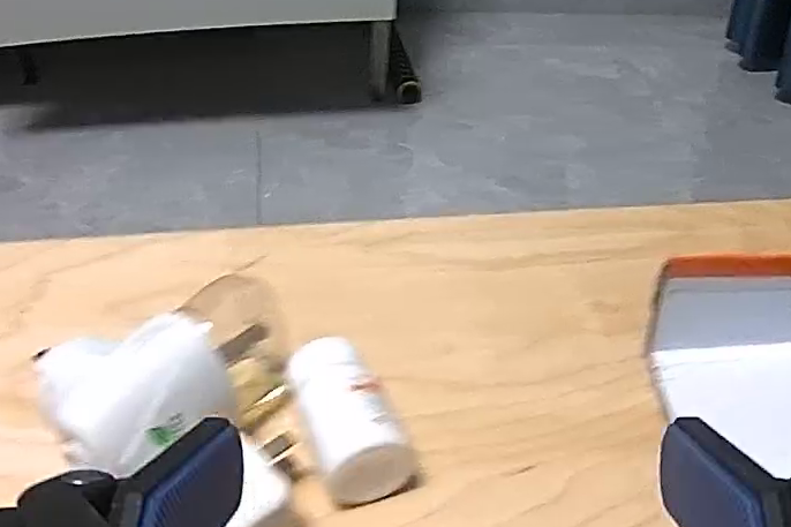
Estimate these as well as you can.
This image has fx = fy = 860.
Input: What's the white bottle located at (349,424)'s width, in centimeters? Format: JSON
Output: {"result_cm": 3.4}
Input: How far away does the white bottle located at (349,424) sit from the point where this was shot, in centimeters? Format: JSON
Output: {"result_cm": 27.8}
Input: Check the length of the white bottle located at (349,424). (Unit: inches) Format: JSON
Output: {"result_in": 2.4}
